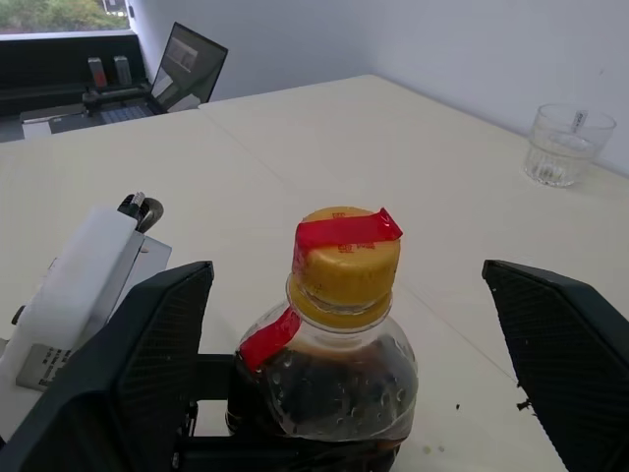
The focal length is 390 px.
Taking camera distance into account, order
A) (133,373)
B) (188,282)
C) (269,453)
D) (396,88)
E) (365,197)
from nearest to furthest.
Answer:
(133,373) < (188,282) < (269,453) < (365,197) < (396,88)

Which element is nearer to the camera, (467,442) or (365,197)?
(467,442)

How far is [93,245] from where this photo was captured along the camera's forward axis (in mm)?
99

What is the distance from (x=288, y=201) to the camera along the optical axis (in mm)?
431

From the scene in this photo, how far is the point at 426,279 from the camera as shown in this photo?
0.34m

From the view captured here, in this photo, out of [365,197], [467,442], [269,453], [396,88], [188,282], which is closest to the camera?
[188,282]

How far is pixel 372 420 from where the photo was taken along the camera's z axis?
11.5cm

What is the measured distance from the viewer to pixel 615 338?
0.06 meters

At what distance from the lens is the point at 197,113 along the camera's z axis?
63.6 cm

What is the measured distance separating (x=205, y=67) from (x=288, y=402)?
0.89m

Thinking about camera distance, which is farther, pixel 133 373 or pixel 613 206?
pixel 613 206

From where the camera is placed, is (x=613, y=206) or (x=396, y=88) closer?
(x=613, y=206)

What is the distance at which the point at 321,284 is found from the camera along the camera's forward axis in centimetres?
8.7

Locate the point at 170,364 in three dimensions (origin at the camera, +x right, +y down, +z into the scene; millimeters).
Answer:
(-26, 24, 73)

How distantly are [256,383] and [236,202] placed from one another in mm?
324

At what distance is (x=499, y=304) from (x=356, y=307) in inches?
1.44

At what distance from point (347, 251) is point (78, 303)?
0.204 ft

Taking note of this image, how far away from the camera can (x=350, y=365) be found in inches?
4.34

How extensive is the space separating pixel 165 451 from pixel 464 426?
21.7cm

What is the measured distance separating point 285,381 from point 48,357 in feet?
0.20

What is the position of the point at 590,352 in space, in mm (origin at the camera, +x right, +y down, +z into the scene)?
(48, 20, 66)

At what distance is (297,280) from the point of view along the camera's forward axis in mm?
94

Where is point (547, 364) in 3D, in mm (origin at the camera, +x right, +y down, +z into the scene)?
(48, 26, 77)
